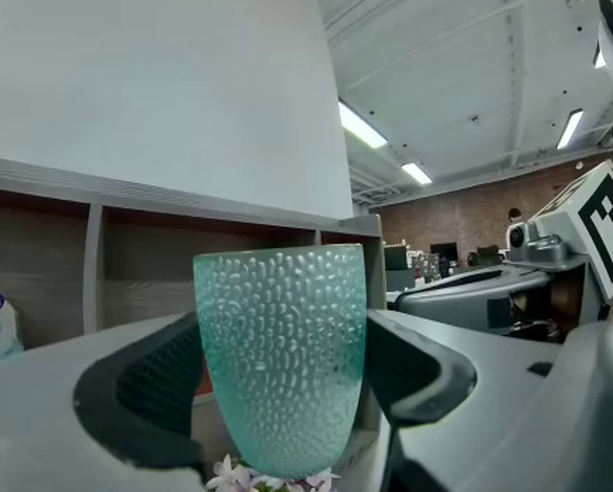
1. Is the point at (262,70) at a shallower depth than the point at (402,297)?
no
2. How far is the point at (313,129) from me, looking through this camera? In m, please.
about 0.598 metres
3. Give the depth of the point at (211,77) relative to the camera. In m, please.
about 0.354 metres
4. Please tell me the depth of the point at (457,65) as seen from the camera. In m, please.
about 1.455 metres
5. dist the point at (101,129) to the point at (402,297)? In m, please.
about 0.454 metres
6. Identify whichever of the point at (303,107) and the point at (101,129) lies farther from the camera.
the point at (303,107)
